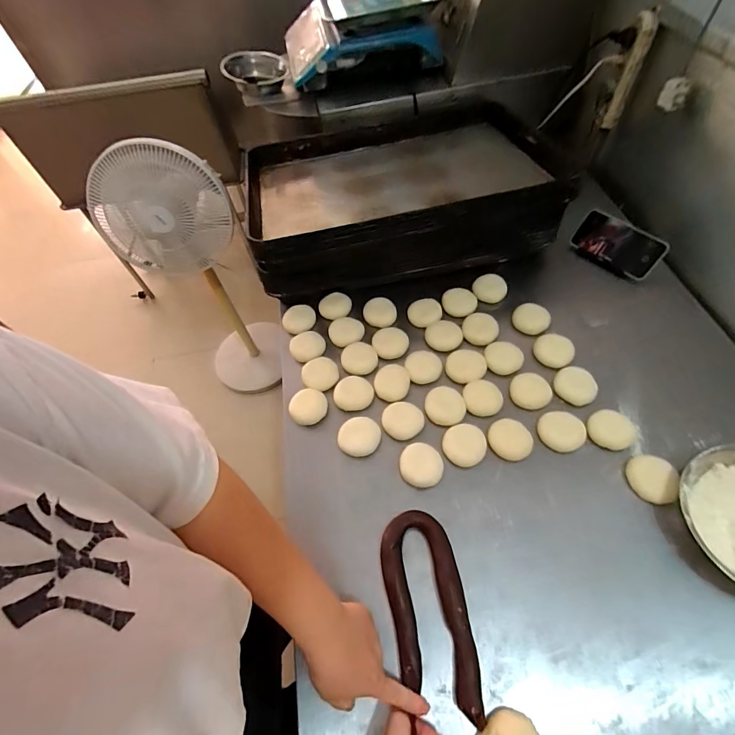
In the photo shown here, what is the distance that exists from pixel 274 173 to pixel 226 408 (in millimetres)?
1071

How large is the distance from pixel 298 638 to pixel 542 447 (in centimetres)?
42.6

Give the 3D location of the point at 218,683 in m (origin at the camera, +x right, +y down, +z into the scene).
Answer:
(-0.093, 0.198, 0.245)

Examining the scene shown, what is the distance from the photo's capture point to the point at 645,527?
0.522m

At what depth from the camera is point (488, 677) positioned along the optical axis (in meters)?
0.457

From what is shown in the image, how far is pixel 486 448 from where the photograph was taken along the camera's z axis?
598 millimetres

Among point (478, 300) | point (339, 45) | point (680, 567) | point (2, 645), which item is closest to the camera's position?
point (2, 645)

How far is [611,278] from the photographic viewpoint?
2.620 ft

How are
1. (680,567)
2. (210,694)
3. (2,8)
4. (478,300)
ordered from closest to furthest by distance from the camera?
(210,694) → (680,567) → (478,300) → (2,8)

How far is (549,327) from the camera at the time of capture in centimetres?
70.9

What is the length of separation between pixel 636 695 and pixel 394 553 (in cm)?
30.3

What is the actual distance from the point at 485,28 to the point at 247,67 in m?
0.627

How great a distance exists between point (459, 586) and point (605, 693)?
18.8 cm

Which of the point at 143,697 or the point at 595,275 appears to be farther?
the point at 595,275

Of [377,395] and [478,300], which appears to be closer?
[377,395]

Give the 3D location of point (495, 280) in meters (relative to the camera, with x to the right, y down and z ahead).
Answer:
(0.248, -0.168, 0.757)

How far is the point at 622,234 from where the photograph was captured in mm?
763

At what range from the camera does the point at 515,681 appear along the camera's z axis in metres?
0.455

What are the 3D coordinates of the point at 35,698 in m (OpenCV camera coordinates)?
(-0.133, 0.133, 0.157)

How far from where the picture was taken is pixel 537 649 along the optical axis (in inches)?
18.53

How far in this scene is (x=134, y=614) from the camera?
0.663ft

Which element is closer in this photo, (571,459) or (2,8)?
(571,459)

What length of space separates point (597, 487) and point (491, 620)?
0.777ft
